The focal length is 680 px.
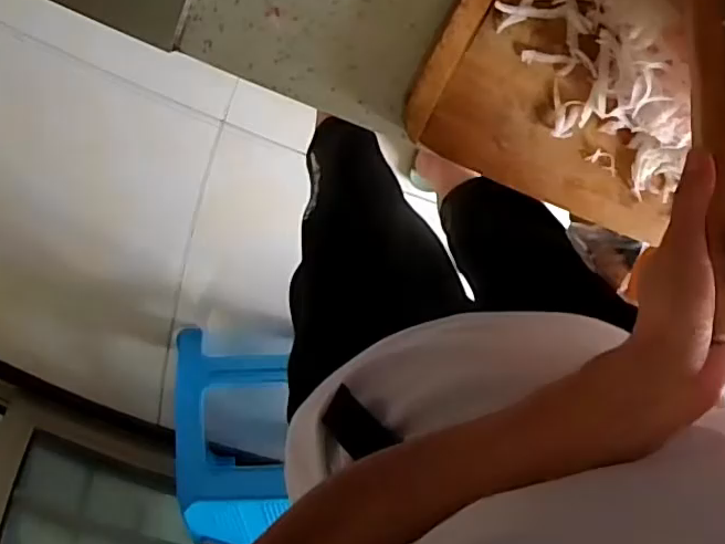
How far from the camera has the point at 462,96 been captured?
0.444 meters

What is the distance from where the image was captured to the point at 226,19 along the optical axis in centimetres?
44.6

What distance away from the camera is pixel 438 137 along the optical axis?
1.518 ft

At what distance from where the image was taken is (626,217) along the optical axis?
48.7 cm

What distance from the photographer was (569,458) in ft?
0.957

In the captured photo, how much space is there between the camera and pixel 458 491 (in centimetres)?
29.5
